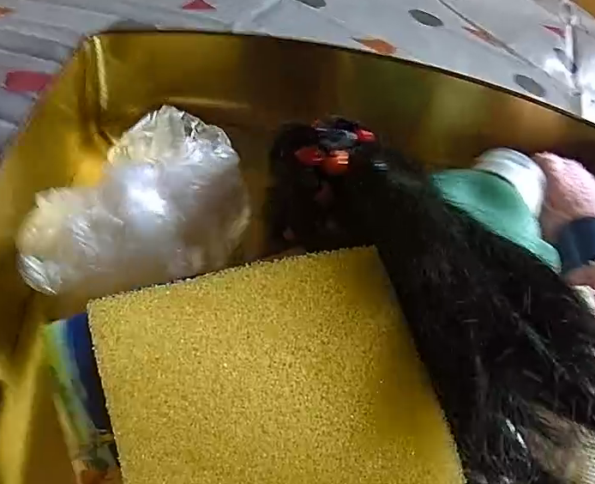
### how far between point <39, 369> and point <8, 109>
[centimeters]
It comes to 15.6 cm.

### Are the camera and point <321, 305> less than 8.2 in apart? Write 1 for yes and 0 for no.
1

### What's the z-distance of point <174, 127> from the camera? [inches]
Close to 7.5 in.

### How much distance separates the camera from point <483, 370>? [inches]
Estimated at 4.1 in.

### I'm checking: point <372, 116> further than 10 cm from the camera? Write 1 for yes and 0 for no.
1

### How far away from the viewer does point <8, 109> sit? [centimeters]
Approximately 24.0 cm.

